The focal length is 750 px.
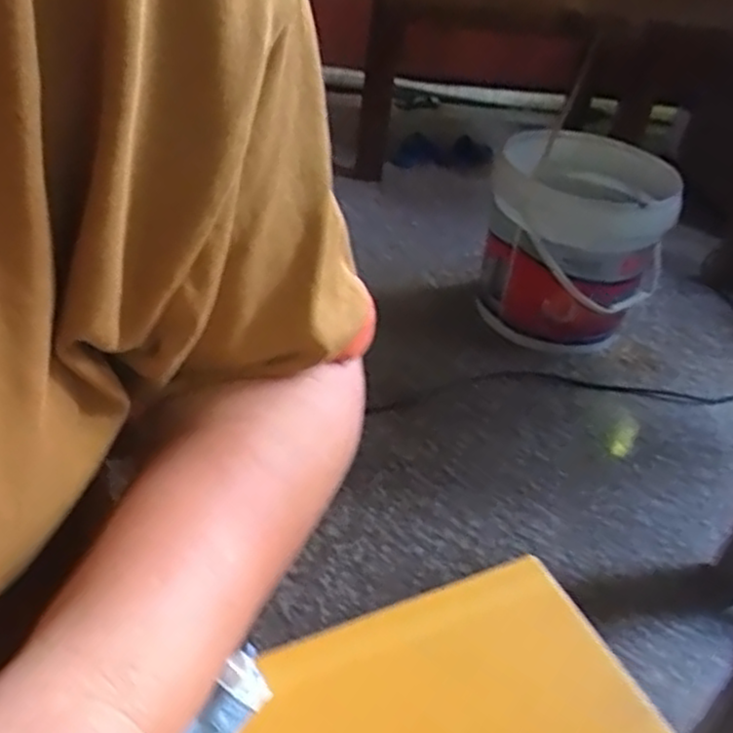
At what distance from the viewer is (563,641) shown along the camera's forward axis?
10.13 inches

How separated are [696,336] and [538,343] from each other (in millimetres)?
335

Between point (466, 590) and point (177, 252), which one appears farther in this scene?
point (466, 590)

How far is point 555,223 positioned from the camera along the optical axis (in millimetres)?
1243

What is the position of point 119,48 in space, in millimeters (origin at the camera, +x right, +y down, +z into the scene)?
(-53, -68, 160)

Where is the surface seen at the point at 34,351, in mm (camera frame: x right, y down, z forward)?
(-82, -4, 185)

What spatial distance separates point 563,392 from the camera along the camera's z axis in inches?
50.45

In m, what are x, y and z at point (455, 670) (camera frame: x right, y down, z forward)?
(0.029, 0.099, 0.247)

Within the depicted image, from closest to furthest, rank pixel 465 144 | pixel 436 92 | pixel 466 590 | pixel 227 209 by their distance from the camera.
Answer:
pixel 227 209 < pixel 466 590 < pixel 465 144 < pixel 436 92

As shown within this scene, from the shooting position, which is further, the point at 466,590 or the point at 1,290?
the point at 466,590

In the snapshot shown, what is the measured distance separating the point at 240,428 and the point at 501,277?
3.777 ft

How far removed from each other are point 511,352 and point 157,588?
1.26m

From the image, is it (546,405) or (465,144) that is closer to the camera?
(546,405)

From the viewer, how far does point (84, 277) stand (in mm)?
186

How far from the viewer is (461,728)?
233 millimetres

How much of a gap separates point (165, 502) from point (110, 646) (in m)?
0.05

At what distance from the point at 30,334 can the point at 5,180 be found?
3.8cm

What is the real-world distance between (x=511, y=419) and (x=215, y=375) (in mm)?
1014

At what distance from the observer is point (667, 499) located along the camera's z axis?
108.3 cm

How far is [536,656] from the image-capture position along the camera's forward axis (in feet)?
0.83

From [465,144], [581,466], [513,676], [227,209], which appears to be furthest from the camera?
[465,144]

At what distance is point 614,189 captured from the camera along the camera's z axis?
140.9 centimetres

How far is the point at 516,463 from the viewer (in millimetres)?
1145
